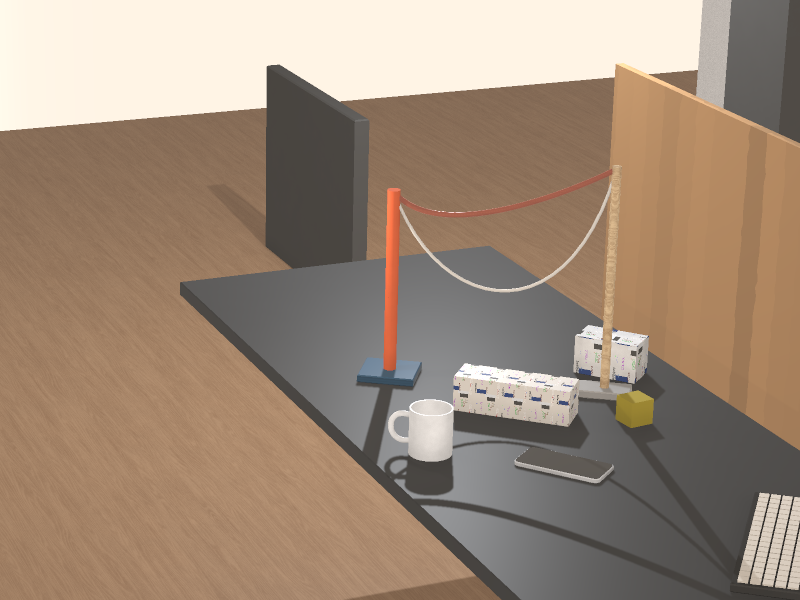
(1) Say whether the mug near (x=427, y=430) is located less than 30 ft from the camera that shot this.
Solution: yes
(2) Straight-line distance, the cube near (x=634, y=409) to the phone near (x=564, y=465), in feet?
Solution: roughly 0.8 ft
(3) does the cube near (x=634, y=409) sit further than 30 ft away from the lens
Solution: no
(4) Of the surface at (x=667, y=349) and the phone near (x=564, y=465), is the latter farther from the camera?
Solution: no
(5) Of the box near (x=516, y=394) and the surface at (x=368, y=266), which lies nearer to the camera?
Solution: The closer one is the box near (x=516, y=394).
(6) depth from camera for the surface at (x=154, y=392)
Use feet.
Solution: 19.5 ft or so.
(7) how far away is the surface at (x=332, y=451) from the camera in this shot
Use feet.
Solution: It's 18.4 ft away.
